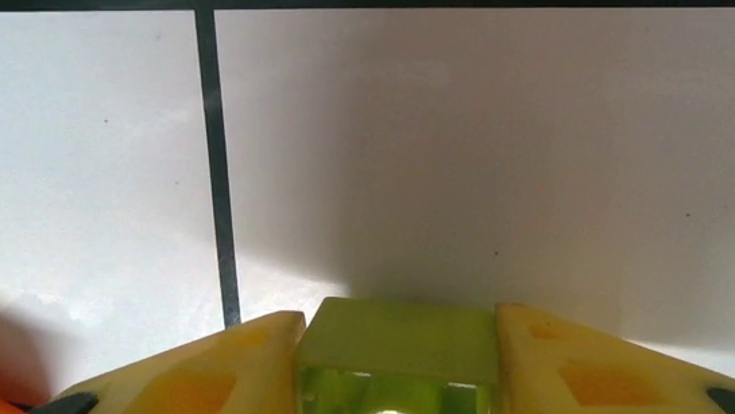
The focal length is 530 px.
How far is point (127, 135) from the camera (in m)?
0.11
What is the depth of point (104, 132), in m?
0.11
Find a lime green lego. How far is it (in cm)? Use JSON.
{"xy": [398, 378], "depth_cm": 8.2}
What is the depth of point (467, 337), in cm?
8.6
